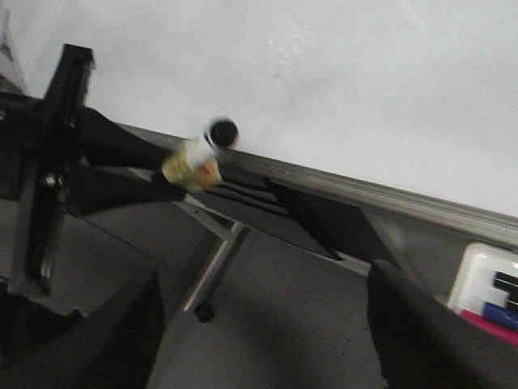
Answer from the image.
The lateral correction needed for the whiteboard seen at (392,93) is to the right.
Projected onto the approach axis, the distance from the fingertips to the whiteboard comes to 7.0 inches.
